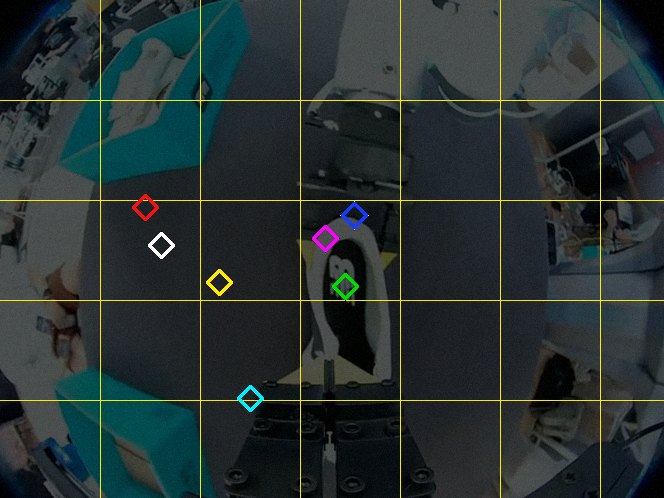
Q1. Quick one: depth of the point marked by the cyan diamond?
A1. approx. 29.8 centimetres

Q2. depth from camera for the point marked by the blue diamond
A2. approx. 33.6 centimetres

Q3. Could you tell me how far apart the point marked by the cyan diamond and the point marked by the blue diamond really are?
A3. approx. 31.3 centimetres

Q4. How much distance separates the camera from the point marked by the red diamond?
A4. approx. 33.0 centimetres

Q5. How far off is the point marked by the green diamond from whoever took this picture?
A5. approx. 28.6 centimetres

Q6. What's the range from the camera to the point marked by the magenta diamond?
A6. approx. 24.2 centimetres

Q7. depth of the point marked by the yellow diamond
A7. approx. 31.9 centimetres

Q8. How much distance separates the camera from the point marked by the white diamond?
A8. approx. 32.3 centimetres

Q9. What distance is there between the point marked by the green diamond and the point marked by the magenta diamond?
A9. approx. 7.4 centimetres

